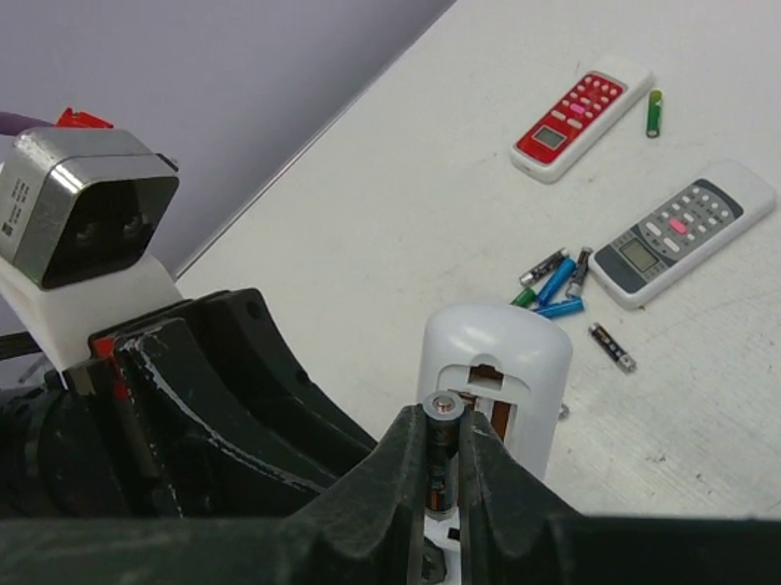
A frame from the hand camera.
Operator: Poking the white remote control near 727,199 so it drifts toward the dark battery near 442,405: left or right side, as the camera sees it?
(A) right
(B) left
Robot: A
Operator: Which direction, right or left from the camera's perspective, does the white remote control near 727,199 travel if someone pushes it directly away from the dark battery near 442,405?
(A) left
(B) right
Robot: B
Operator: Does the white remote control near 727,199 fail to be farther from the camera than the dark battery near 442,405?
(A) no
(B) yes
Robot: A
